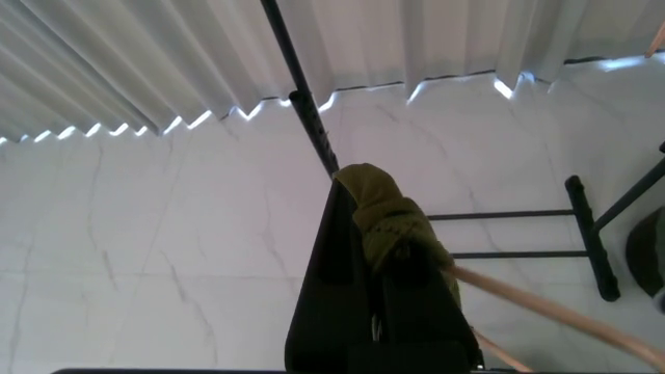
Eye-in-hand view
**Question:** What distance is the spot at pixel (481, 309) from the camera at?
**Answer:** Approx. 103.4 cm.

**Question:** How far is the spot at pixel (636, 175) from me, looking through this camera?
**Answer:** Approx. 111.4 cm.

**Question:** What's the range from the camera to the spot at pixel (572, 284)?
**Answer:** Approx. 100.7 cm.

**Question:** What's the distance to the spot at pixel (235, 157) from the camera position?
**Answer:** Approx. 156.8 cm.

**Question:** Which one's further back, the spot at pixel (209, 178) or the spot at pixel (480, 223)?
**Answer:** The spot at pixel (209, 178).

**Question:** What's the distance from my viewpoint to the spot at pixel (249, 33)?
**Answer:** Approx. 134.2 cm.

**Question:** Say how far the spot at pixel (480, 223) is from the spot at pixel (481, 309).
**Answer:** Approx. 28.6 cm.

